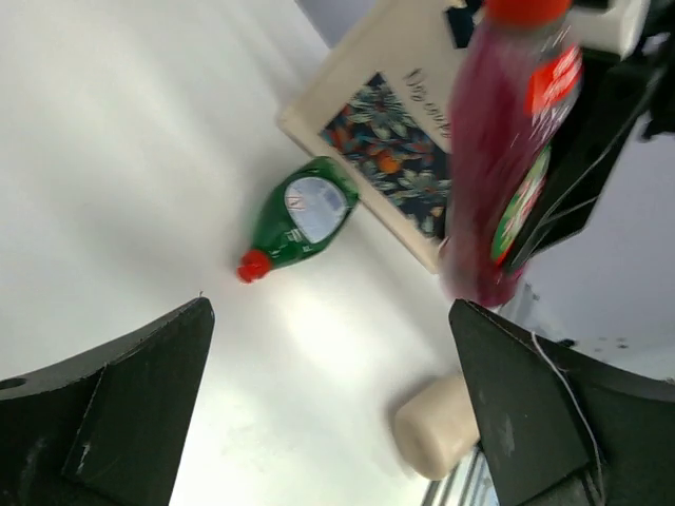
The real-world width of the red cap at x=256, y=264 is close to 1.4 inches.
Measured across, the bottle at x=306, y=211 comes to 3.3 inches.
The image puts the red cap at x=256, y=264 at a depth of 16.1 inches.
